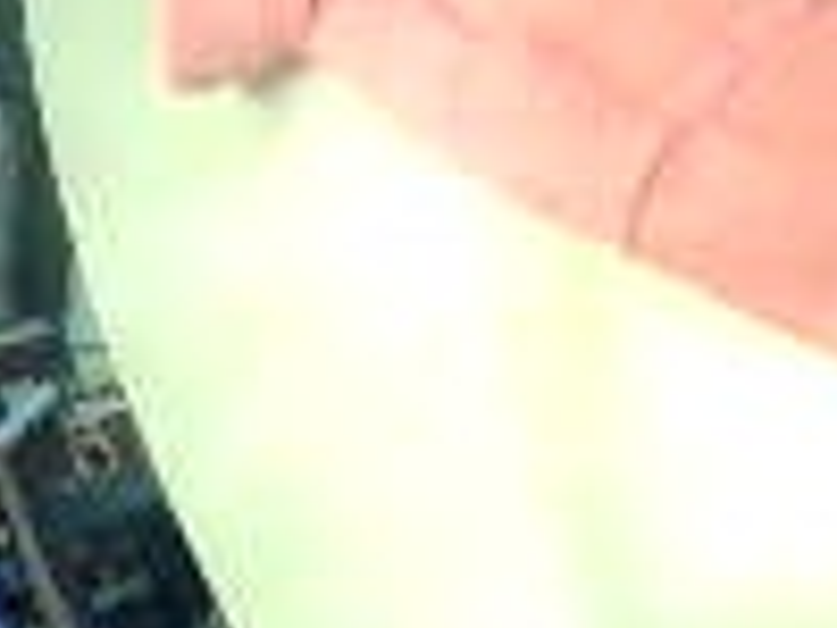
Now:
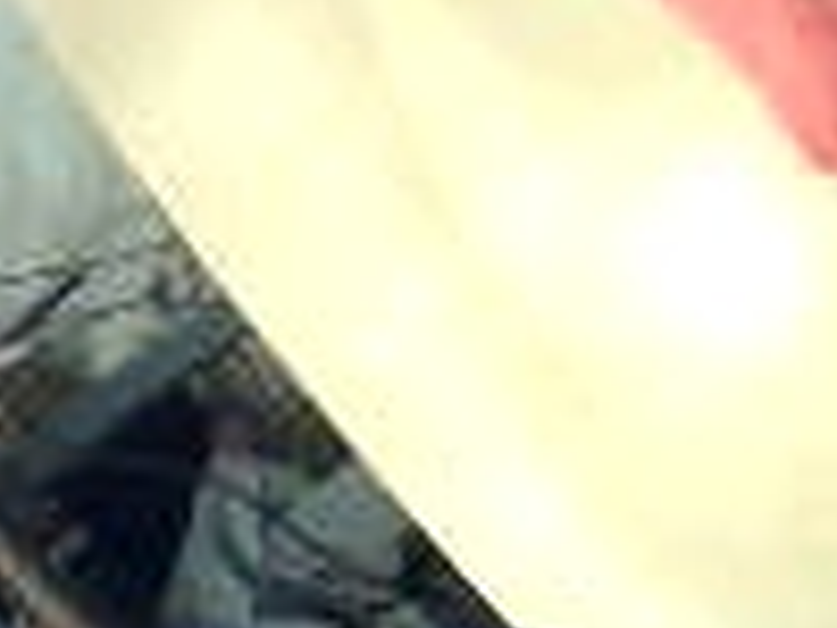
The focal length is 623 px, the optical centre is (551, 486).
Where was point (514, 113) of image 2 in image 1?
[229, 355]
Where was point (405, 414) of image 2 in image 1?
[220, 556]
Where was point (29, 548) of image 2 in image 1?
[69, 581]
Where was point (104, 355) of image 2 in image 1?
hidden
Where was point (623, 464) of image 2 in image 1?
out of view
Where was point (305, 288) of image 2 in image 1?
[169, 444]
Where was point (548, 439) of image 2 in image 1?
[283, 604]
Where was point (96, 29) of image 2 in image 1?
[83, 217]
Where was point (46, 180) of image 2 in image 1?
hidden
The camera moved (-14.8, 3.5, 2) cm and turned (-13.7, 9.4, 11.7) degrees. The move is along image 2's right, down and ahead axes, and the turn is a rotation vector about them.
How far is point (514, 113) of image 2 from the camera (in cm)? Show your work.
Match in image 1: (229, 355)
Lens distortion: too large to triangulate
Estimated depth ≈ 15.1 cm
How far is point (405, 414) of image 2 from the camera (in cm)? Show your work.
Match in image 1: (220, 556)
Lens distortion: too large to triangulate
Estimated depth ≈ 24.3 cm
